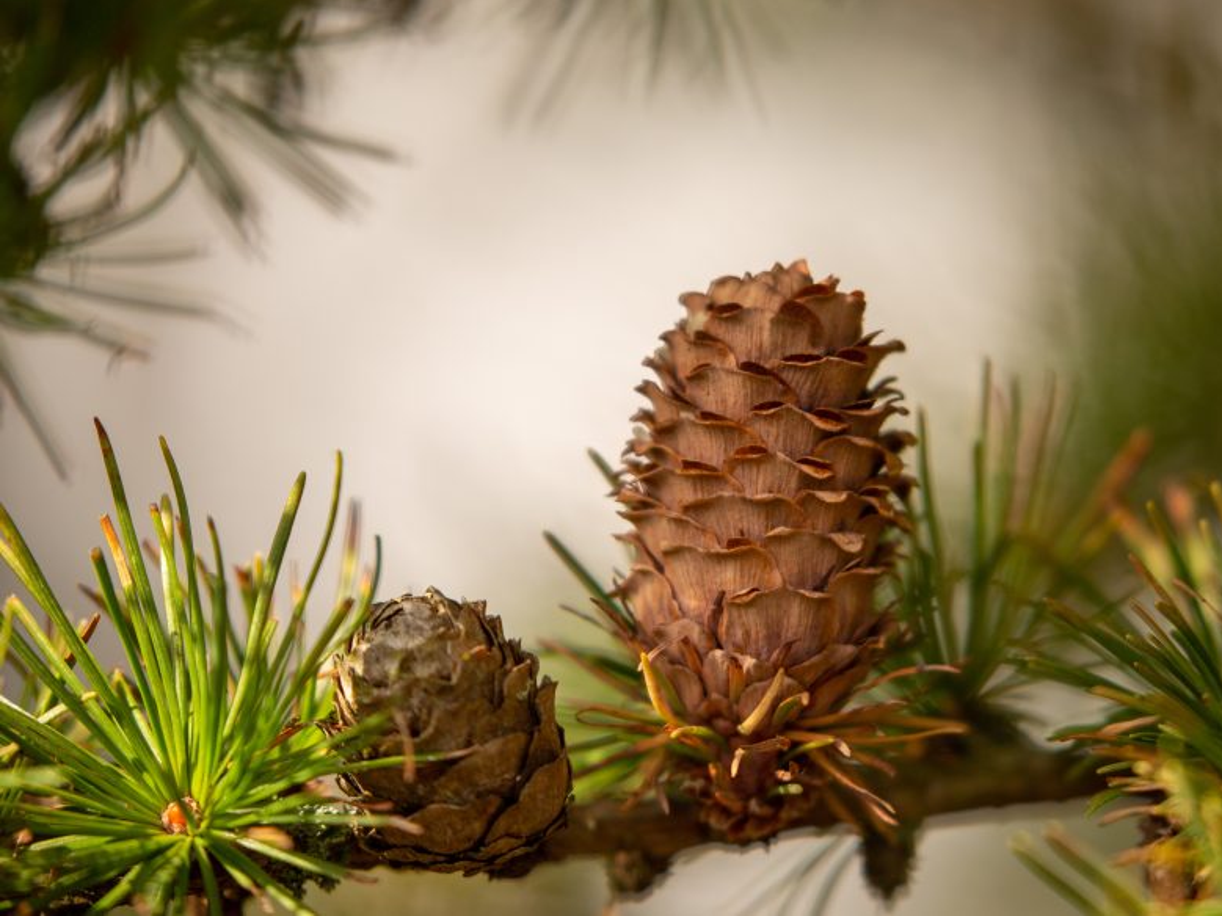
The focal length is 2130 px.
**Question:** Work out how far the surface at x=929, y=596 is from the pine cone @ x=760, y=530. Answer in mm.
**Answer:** 23

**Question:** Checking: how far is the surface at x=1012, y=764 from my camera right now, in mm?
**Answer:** 159

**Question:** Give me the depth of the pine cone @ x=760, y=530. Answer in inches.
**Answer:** 5.7

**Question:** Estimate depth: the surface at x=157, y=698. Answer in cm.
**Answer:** 13.7

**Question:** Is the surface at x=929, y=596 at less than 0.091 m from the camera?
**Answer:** No

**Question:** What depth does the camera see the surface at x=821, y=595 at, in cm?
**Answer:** 14.2

